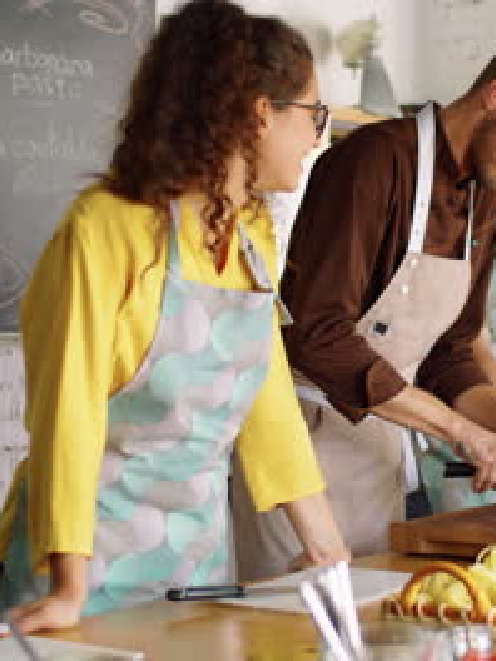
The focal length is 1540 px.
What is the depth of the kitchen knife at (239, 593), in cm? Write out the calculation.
Edge pixels: (166, 595), (297, 589)
Physical span parallel to the image plane ≈ 18.6 cm
Span in pixels = √((297 − 166)² + (595 − 589)²) = 131 px
Depth = focal length × physical span ÷ span in pixels = 1540 × 18.6 ÷ 131 = 218.7 cm
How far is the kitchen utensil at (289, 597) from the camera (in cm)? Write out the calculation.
Edge pixels: (213, 602), (409, 579)
Physical span parallel to the image plane ≈ 28.6 cm
Span in pixels = √((409 − 213)² + (602 − 579)²) = 197 px
Depth = focal length × physical span ÷ span in pixels = 1540 × 28.6 ÷ 197 = 223.6 cm
